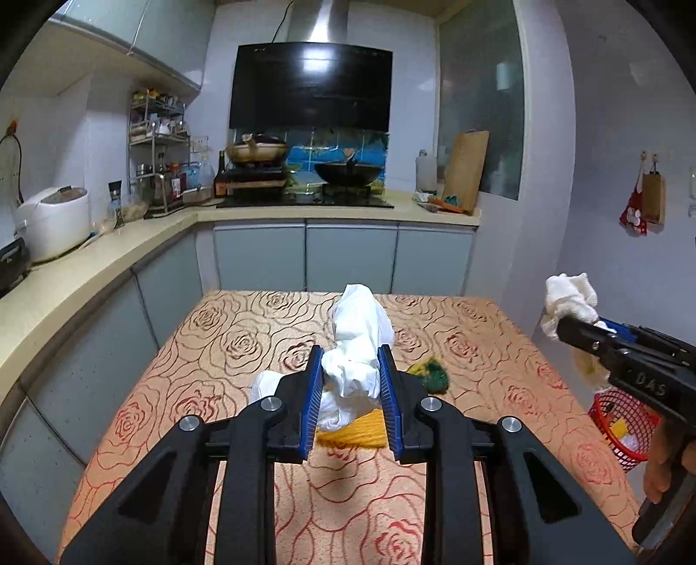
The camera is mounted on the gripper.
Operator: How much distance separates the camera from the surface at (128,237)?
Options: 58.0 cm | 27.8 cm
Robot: 58.0 cm
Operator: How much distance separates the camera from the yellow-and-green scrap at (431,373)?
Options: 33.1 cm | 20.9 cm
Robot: 33.1 cm
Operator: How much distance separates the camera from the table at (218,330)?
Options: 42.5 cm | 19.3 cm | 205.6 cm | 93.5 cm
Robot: 42.5 cm
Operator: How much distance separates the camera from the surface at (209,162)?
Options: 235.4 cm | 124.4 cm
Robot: 124.4 cm
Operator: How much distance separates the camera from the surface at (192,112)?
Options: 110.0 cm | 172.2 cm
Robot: 110.0 cm
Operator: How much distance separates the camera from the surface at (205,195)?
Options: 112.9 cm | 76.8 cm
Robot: 112.9 cm
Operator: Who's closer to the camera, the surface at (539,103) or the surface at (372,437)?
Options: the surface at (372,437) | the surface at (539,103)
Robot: the surface at (372,437)
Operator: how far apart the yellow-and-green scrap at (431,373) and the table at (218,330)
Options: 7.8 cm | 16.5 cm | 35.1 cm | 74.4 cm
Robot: 35.1 cm
